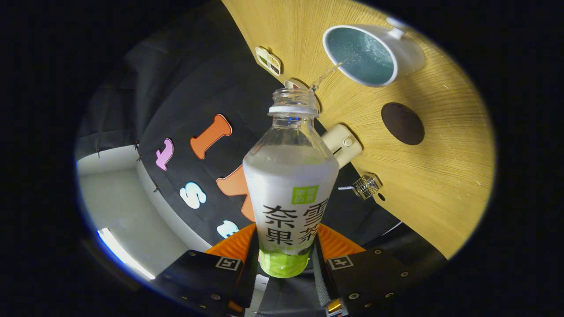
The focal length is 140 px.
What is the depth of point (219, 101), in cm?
70.3
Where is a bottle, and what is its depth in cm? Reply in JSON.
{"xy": [291, 165], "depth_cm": 7.0}
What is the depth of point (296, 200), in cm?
7.4
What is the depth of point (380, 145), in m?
0.31
